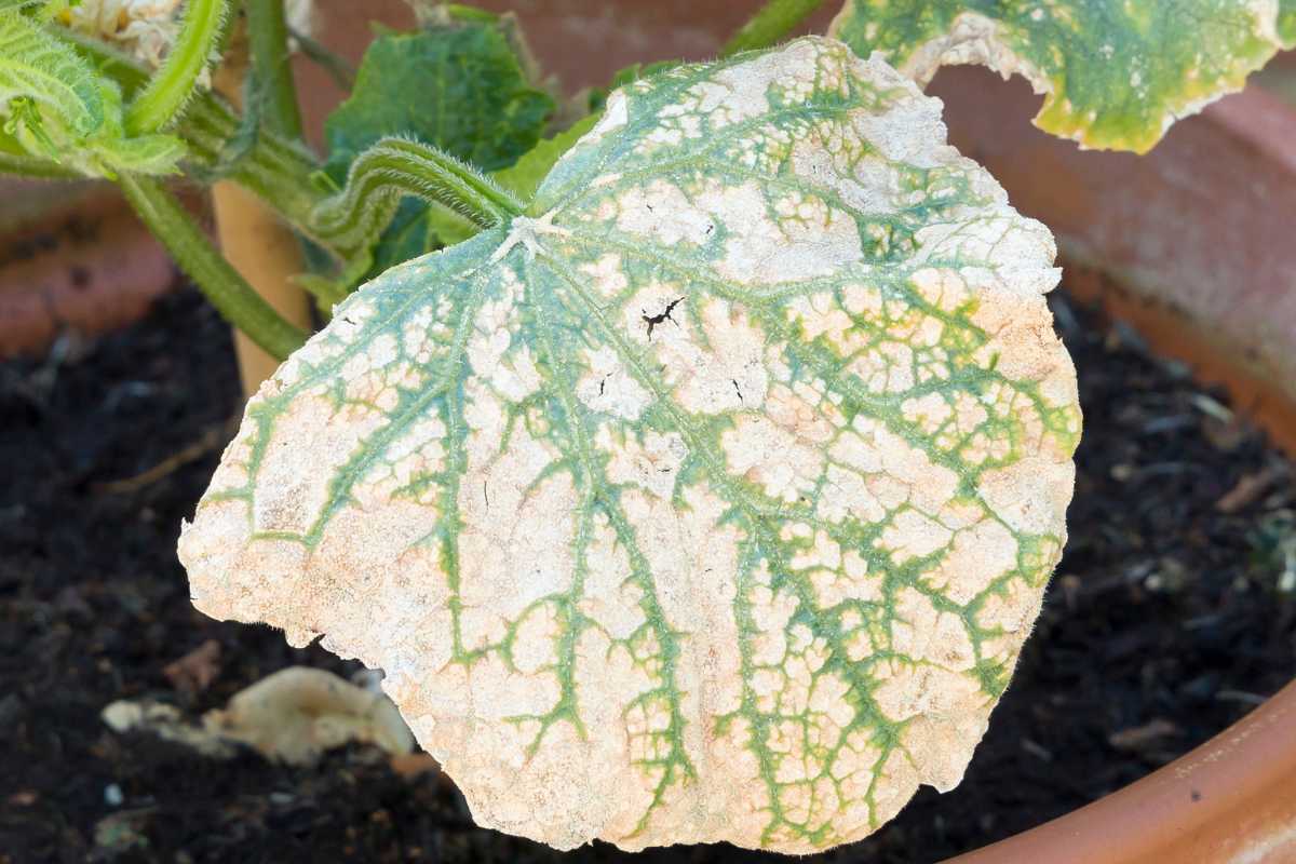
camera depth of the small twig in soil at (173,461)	40 centimeters.
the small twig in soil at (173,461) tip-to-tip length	3 centimeters.
